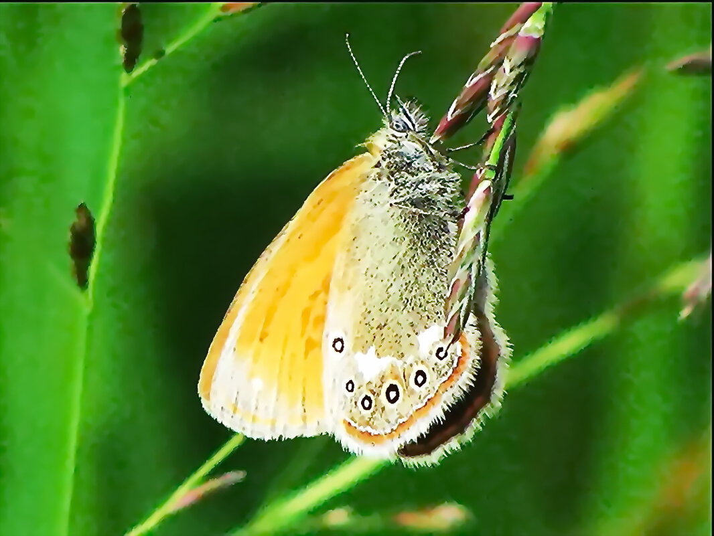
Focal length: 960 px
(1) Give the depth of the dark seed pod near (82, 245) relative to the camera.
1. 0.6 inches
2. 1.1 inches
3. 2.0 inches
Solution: 3
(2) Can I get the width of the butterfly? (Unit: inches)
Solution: 0.6 inches
